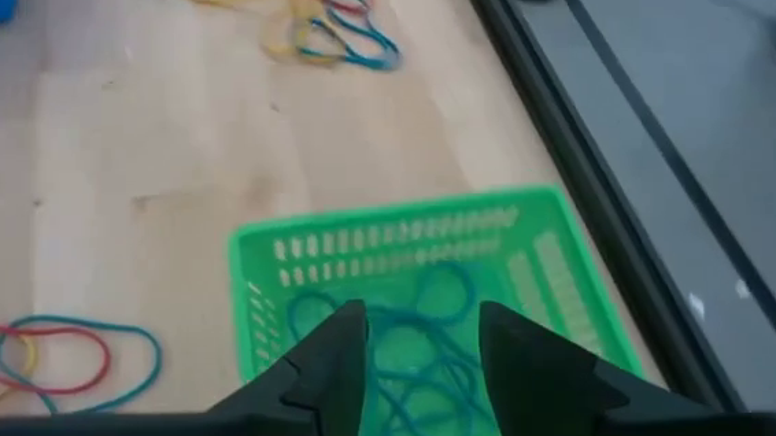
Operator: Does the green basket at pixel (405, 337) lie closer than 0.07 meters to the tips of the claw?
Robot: No.
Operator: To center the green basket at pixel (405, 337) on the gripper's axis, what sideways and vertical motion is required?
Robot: 0.001 meters right, then 0.067 meters down.
